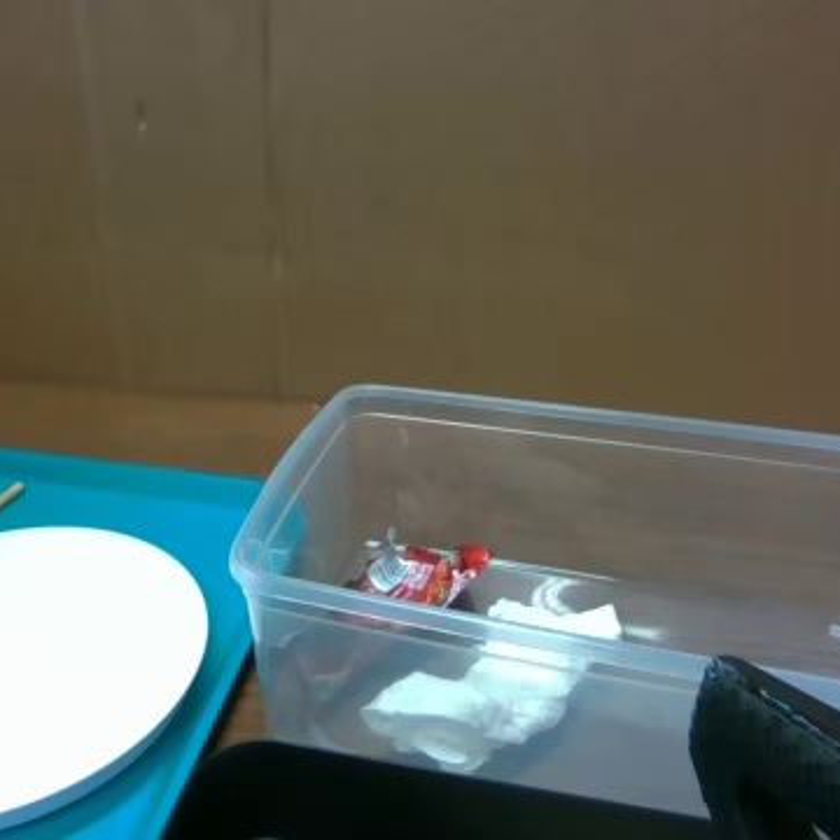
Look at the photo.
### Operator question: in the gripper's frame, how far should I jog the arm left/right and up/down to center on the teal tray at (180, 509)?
left 95 mm, then down 182 mm

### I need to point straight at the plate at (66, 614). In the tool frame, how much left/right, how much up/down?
left 132 mm, then down 176 mm

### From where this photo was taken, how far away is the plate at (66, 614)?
378 mm

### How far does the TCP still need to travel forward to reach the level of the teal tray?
340 mm

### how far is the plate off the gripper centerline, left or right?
left 132 mm

